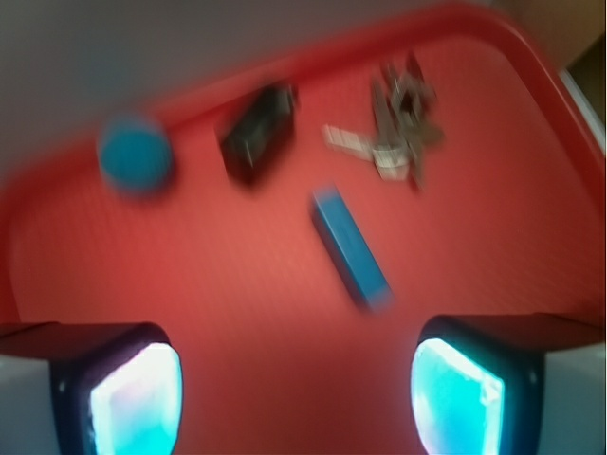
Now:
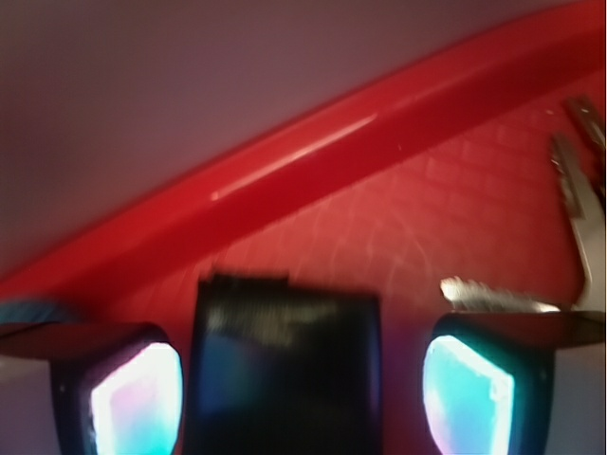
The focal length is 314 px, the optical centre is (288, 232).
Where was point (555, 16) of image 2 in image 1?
[378, 29]
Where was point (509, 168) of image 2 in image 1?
[354, 94]
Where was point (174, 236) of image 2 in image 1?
[208, 112]
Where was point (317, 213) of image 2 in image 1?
hidden
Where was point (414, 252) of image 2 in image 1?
[312, 125]
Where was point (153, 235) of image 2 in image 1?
[199, 110]
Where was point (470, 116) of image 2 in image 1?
[338, 72]
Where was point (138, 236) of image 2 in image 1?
[192, 110]
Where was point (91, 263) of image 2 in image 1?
[168, 121]
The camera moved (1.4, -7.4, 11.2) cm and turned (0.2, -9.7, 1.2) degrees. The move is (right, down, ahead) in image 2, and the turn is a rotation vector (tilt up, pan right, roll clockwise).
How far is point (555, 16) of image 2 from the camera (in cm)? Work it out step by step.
Match in image 1: (378, 29)
Lens distortion: too large to triangulate
Depth ≈ 7.7 cm
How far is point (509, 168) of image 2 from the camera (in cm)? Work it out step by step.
Match in image 1: (354, 94)
Lens distortion: too large to triangulate
Depth ≈ 8.5 cm
